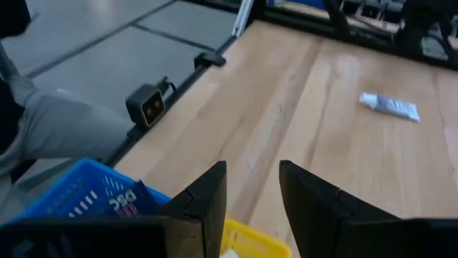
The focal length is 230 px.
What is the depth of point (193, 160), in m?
0.31
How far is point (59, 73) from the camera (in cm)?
176.2
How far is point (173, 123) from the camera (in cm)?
35.5
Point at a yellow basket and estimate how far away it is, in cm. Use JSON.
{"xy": [253, 244], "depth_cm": 20.7}
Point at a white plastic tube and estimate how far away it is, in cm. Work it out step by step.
Position in the image: (382, 104)
Endpoints: (359, 97), (418, 113)
Apparent size = √((418 − 359)² + (113 − 97)²) = 61 px
Actual size ≈ 10.1 cm
Depth = focal length × actual size / apparent size = 230 × 10.1 / 61 = 38.1 cm
